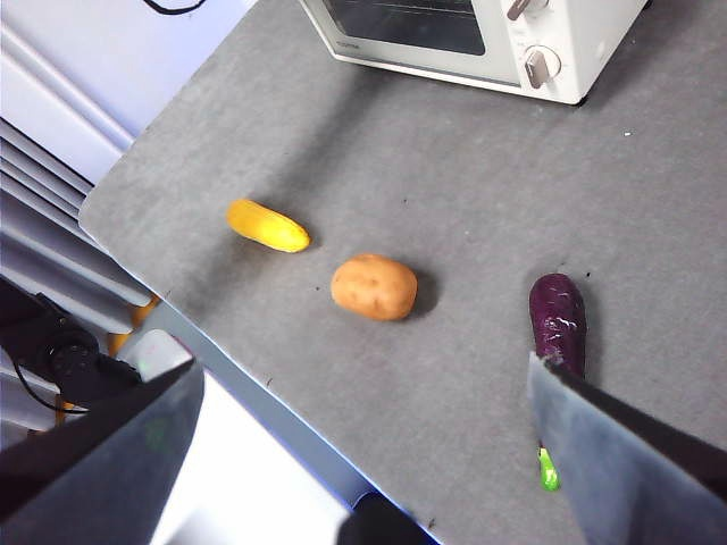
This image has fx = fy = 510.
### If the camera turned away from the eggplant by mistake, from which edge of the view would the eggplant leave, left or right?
right

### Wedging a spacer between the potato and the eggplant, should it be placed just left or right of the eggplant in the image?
left

